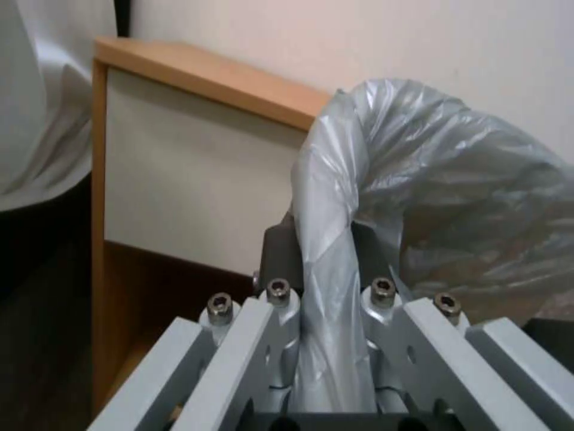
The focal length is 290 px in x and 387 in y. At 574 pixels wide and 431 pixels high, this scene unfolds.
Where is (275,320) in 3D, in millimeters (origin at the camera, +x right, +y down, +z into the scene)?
(-4, 23, 86)

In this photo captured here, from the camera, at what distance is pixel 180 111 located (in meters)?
0.290

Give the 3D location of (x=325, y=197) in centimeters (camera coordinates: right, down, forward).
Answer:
(1.4, -0.5, 10.7)

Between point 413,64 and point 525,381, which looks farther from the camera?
point 413,64

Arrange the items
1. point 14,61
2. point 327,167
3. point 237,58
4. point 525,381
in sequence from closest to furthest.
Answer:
point 525,381 < point 327,167 < point 14,61 < point 237,58

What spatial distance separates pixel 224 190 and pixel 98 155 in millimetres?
131

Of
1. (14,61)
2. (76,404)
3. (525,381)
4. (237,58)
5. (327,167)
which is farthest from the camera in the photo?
(237,58)

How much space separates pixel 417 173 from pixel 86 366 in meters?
0.587

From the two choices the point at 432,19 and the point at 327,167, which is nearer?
the point at 327,167

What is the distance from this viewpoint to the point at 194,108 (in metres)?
0.290

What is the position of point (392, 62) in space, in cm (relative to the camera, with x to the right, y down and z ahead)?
(21.6, -23.6, 60.1)

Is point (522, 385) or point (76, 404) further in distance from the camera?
point (76, 404)

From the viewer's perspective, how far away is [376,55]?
59.5 cm

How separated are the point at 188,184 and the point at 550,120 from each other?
0.797m

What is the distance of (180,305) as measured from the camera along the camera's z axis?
58.4cm

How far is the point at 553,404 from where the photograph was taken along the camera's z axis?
62 mm

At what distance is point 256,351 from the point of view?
7.4 centimetres

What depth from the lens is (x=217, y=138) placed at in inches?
11.83

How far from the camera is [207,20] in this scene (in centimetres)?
55.5

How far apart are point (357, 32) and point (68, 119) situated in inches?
19.75

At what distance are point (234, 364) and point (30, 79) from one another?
0.343 metres

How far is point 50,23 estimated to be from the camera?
12.27 inches

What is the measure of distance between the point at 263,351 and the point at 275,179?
244 millimetres
